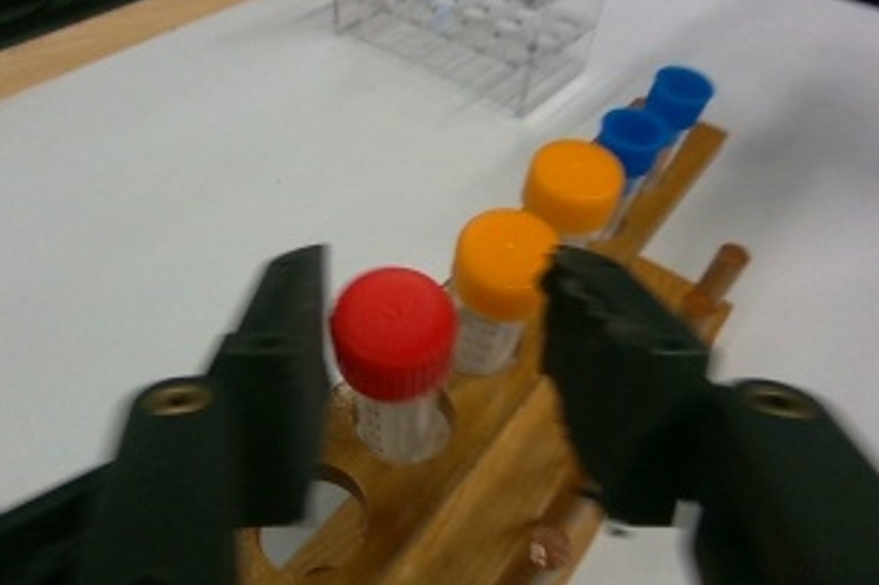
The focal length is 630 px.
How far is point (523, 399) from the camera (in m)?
0.15
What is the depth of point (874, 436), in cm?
23.6
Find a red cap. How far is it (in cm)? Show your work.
Pixel: (396, 312)
Endpoints: (393, 269), (393, 399)
Size in pixels = 399 - 269 = 130 px
Physical size ≈ 1.8 cm
Distance = focal length · physical size / size in pixels = 630 · 1.8 / 130 = 8.7 cm
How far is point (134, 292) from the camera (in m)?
0.27
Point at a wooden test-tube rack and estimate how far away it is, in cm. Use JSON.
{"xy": [381, 563], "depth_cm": 11.9}
